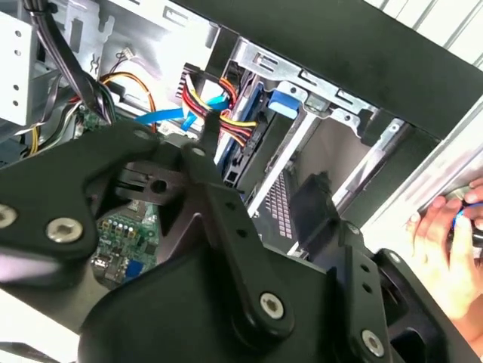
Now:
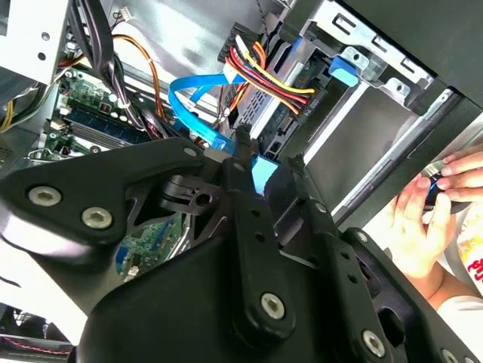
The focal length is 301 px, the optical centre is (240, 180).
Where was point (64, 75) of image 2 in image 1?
[78, 108]
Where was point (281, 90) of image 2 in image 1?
[227, 124]
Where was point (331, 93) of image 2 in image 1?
[278, 125]
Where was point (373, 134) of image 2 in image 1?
[349, 161]
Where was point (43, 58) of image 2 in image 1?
[16, 104]
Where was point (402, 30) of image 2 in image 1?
[325, 64]
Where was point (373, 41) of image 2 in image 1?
[300, 75]
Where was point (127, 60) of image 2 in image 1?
[131, 93]
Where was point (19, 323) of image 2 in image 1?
hidden
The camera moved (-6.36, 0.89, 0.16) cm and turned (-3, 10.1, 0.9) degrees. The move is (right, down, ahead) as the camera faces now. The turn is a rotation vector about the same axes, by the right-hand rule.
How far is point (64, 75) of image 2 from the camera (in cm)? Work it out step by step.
In image 1: (78, 108)
Lens distortion: small
Corrected for the turn = (78, 108) rotated by (3, -10.1, -0.9) degrees = (-3, 84)
Parallax in x = -3 - 64 = -67 px
Pixels from centre = -3 - 240 = -243 px
Depth = (focal length × move right - pixels from centre × move ahead) / parallax = (301 × (-6.36) - (-243) × 0.16) / (-67) = (-1914.36 - (-38.88)) / (-67) = -1875.48 / (-67) = 28.0 cm
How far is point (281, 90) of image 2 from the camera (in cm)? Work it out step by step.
In image 1: (227, 124)
Lens distortion: small
Corrected for the turn = (227, 124) rotated by (3, -10.1, -0.9) degrees = (171, 107)
Parallax in x = 171 - 281 = -110 px
Pixels from centre = 171 - 240 = -69 px
Depth = (focal length × move right - pixels from centre × move ahead) / parallax = (301 × (-6.36) - (-69) × 0.16) / (-110) = (-1914.36 - (-11.04)) / (-110) = -1903.32 / (-110) = 17.3 cm
